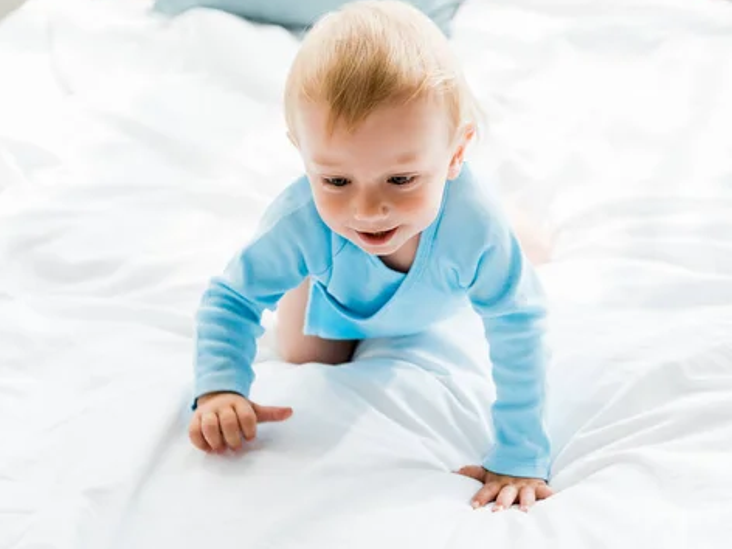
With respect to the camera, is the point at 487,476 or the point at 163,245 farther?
the point at 163,245

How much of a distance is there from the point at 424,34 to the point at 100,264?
21.5 inches

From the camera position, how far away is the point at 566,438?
998 mm

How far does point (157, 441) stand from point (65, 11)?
110cm

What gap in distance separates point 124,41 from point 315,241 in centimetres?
87

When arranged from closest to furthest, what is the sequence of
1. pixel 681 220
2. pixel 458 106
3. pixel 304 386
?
pixel 458 106, pixel 304 386, pixel 681 220

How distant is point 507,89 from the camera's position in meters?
1.57

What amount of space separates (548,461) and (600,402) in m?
0.08

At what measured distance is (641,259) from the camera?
1170mm

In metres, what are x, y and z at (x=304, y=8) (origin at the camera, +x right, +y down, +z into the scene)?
(-0.10, -0.46, 1.75)

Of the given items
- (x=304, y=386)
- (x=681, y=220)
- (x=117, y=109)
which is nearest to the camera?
(x=304, y=386)

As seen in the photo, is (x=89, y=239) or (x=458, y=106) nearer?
(x=458, y=106)

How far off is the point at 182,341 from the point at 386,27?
0.44 metres

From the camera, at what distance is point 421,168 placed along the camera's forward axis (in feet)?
2.78

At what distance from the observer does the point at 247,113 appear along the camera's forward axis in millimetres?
1530

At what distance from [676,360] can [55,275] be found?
2.32 feet

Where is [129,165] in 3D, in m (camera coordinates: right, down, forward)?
(-0.32, -0.15, 1.39)

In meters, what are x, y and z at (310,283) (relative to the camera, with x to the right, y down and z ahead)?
(-0.06, 0.01, 1.08)

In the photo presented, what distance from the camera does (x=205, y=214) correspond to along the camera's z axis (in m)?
1.31

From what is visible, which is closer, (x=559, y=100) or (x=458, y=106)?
(x=458, y=106)

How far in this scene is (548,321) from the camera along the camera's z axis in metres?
1.02

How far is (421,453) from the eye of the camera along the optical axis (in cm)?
96

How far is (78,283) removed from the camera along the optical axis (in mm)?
1200
